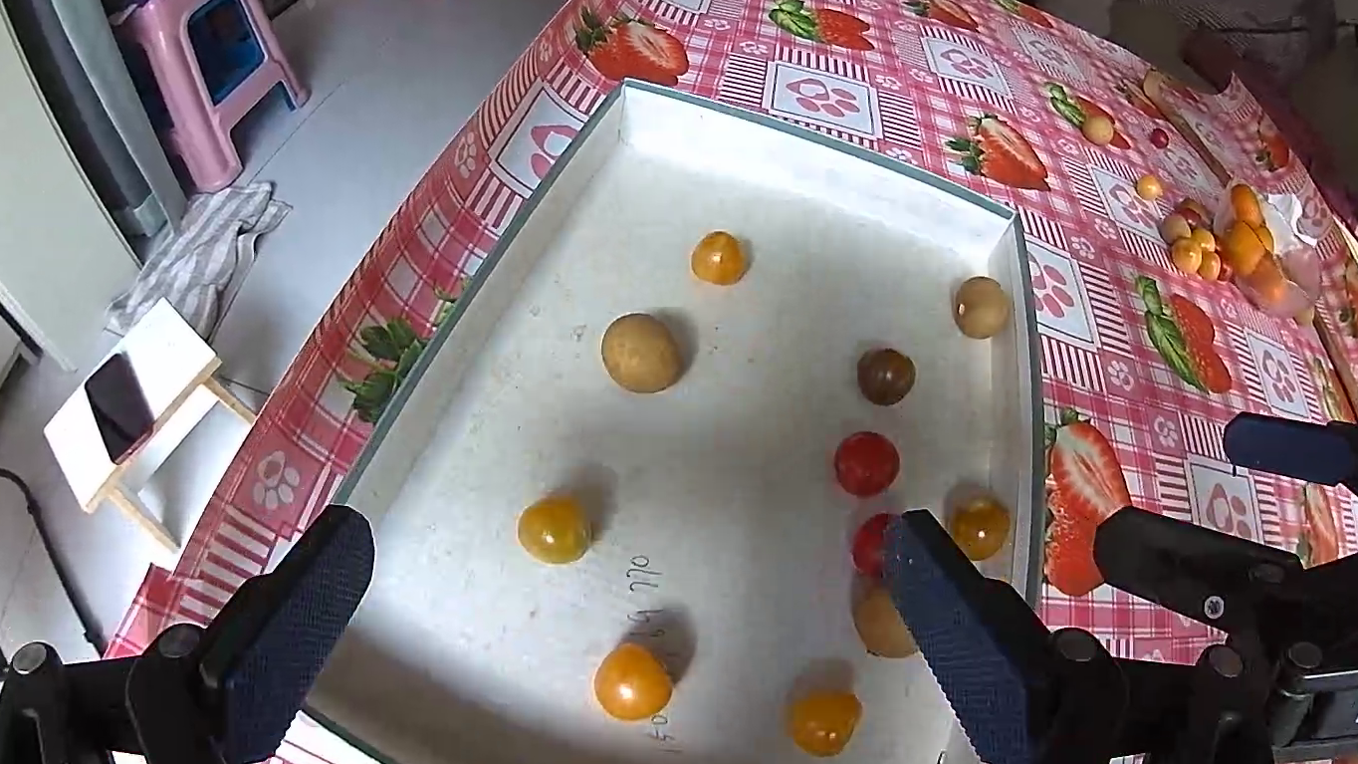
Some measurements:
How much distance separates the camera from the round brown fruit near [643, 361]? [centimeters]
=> Approx. 20.3 cm.
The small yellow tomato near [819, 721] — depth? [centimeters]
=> Approx. 14.0 cm.
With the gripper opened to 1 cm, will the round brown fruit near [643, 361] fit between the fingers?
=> No.
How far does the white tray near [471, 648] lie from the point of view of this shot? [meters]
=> Approx. 0.163 m.
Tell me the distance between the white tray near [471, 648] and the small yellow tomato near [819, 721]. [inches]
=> Approx. 4.1 in.
